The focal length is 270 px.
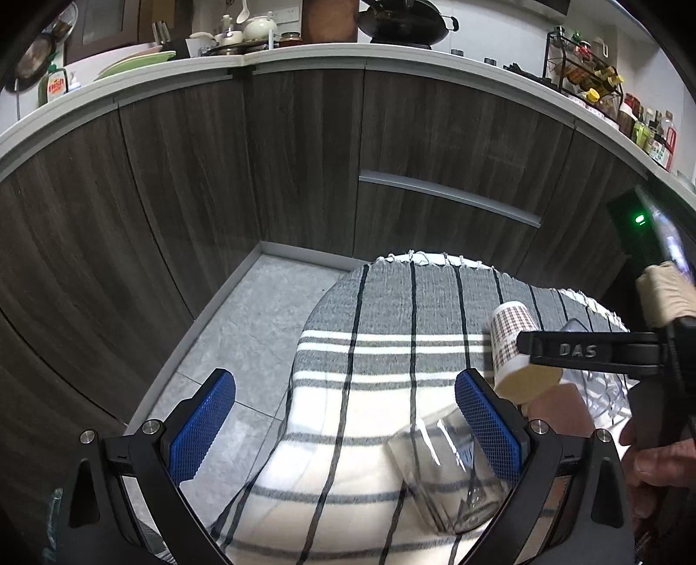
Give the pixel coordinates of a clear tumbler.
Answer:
[440,470]

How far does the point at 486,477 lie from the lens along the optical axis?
6.52 inches

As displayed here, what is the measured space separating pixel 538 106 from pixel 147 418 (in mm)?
1386

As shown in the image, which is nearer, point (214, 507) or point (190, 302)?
point (214, 507)

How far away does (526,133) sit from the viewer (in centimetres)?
49.0

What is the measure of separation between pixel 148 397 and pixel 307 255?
76.6 cm

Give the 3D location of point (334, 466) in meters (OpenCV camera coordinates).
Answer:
(-0.008, 0.138, 0.182)

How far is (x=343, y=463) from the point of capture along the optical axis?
0.607 ft

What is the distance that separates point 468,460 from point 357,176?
75.9cm

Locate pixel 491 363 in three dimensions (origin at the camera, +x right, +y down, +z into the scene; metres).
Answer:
(0.160, 0.075, 0.255)

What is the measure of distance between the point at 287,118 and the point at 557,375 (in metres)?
0.853

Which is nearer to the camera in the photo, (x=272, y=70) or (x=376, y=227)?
(x=272, y=70)

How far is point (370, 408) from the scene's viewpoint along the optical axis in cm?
22.0

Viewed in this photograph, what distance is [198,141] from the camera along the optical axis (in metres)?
0.543

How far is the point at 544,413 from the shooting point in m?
0.169

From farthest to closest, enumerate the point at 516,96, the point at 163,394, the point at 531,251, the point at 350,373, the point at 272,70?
1. the point at 531,251
2. the point at 163,394
3. the point at 272,70
4. the point at 516,96
5. the point at 350,373

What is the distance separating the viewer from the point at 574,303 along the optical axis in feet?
1.053

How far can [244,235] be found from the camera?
3.013ft
